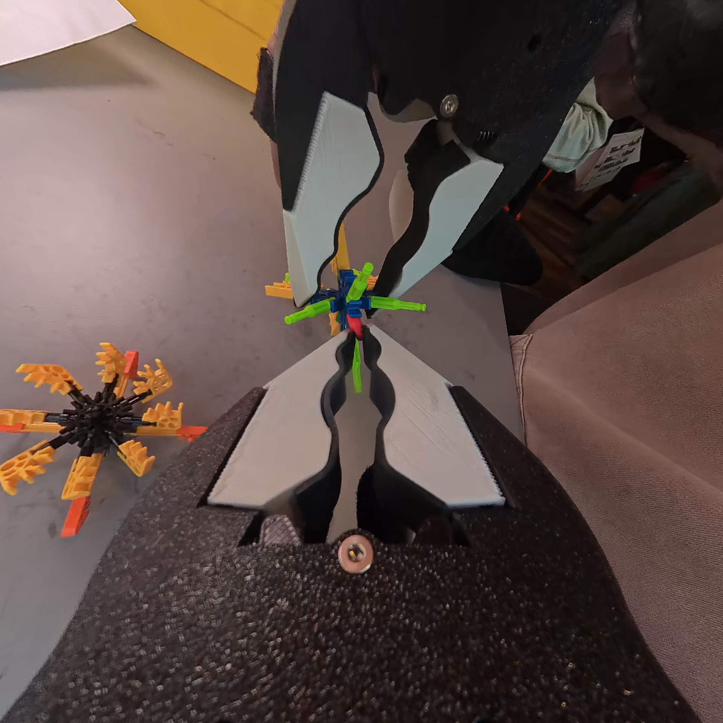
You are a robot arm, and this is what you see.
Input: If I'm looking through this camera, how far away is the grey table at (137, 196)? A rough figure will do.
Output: 21 centimetres
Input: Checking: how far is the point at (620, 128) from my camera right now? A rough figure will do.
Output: 215 centimetres
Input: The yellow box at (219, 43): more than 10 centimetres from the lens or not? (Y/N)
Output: Y
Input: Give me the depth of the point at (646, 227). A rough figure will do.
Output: 143 centimetres
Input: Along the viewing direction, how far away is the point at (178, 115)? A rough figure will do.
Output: 27 centimetres
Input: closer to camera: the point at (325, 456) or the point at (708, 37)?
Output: The point at (325, 456)
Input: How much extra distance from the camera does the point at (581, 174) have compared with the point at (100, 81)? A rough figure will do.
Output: 232 centimetres
